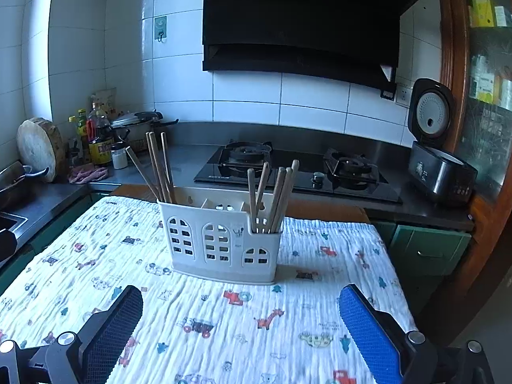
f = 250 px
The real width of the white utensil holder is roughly 18.4 cm.
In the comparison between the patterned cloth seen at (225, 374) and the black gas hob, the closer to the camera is the patterned cloth.
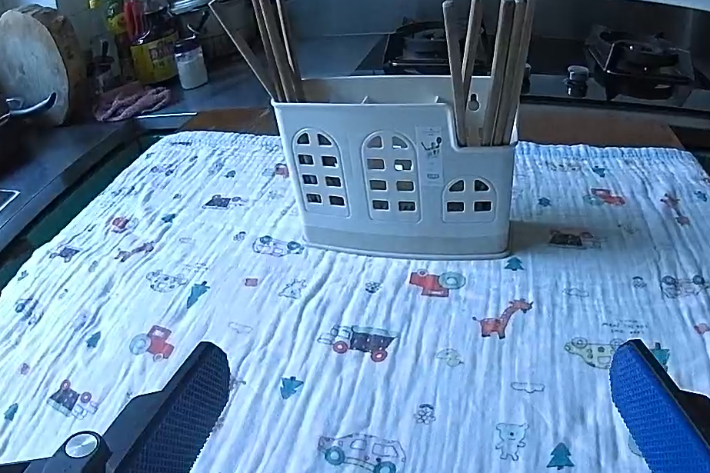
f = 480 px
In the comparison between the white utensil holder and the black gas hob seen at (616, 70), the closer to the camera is the white utensil holder.
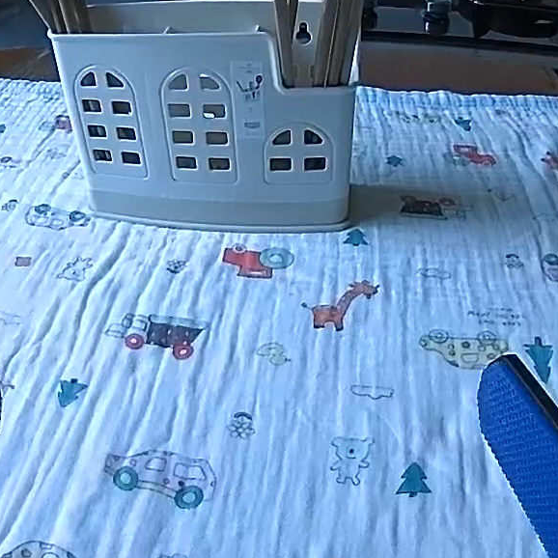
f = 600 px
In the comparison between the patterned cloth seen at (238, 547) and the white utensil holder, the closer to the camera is the patterned cloth.
